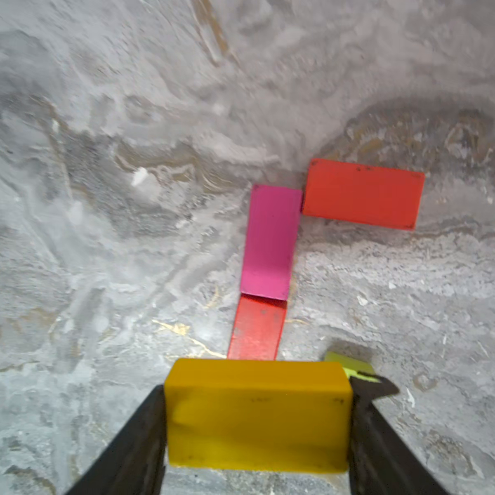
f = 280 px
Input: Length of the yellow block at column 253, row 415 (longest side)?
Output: 0.055 m
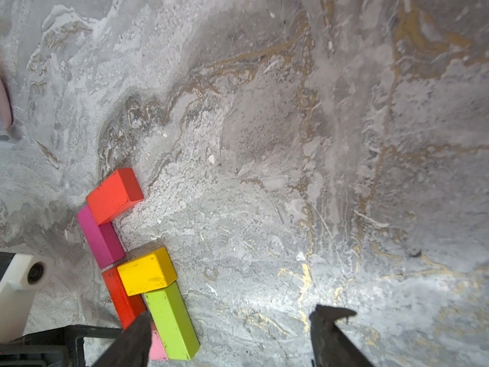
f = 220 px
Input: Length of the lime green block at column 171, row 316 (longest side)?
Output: 0.062 m
